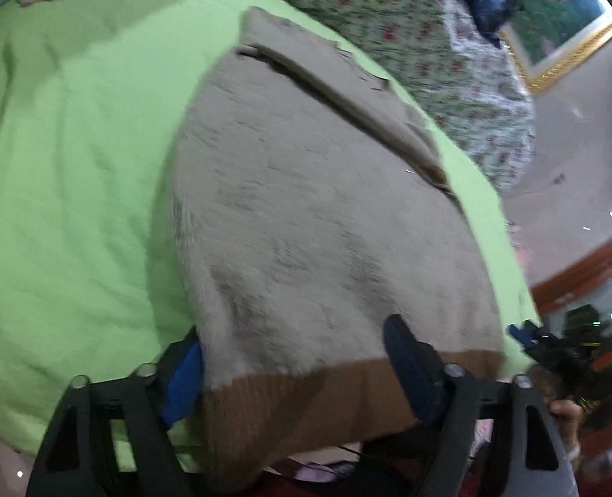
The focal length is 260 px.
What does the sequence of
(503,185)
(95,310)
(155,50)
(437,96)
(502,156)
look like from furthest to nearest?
(503,185), (502,156), (437,96), (155,50), (95,310)

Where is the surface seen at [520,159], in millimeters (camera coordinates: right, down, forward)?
(971, -403, 838)

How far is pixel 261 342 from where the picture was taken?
6.15 inches

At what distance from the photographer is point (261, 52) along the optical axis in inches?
9.72

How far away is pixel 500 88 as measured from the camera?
23.09 inches

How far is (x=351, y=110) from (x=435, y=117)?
571 mm

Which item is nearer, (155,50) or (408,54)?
(155,50)

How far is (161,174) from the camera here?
166 mm

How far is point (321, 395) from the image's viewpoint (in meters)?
0.161

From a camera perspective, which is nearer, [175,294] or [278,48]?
[175,294]

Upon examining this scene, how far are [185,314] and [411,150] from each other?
375 mm

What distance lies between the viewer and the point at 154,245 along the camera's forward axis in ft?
0.484

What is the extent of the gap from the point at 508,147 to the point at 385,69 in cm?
67.2

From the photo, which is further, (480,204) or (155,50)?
(480,204)

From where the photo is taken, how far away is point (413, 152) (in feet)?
1.202

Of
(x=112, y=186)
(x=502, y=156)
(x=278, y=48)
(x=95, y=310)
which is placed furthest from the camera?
(x=502, y=156)

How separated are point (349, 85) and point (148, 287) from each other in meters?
0.358

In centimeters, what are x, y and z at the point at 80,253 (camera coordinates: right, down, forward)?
(-13.3, 0.3, 11.2)

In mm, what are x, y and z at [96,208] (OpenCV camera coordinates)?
(-134, -25, 126)

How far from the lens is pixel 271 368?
154 millimetres

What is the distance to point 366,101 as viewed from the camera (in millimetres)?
333

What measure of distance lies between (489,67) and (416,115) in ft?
1.407

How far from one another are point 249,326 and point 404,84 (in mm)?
735
